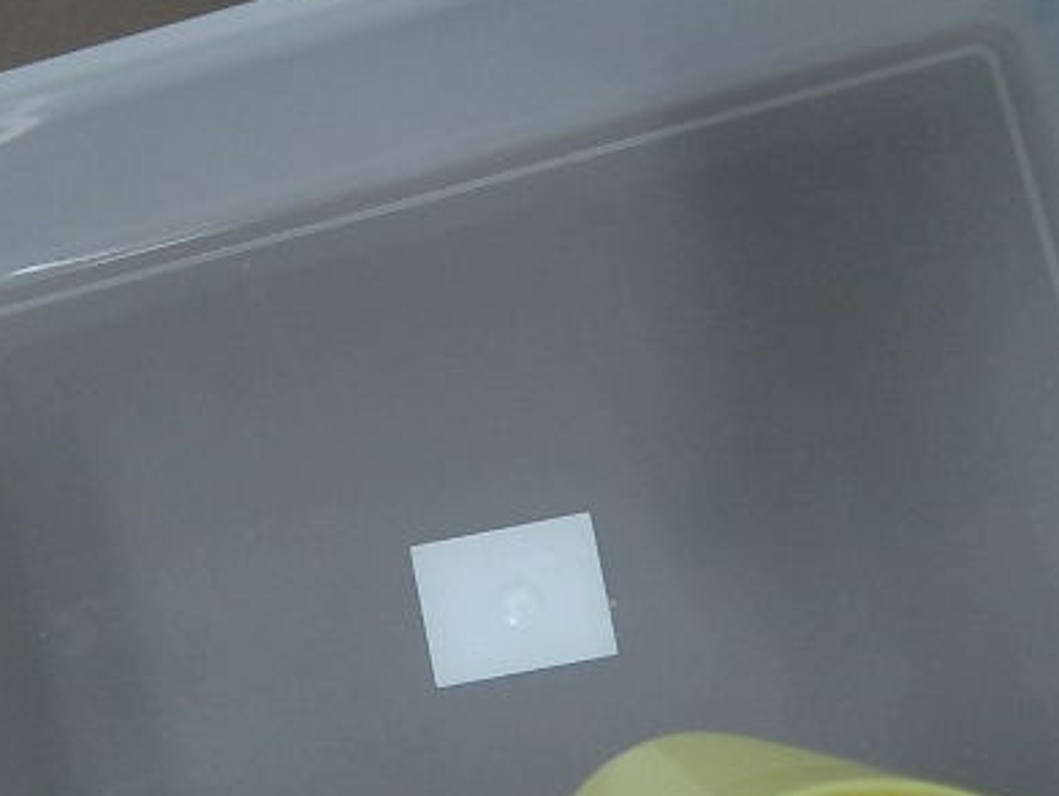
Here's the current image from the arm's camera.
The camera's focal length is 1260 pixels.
Judging by the image, how wide do you think the little white sticker is? (in m)
=> 0.044 meters
What depth does the camera see the little white sticker at? (in m)
=> 0.308 meters
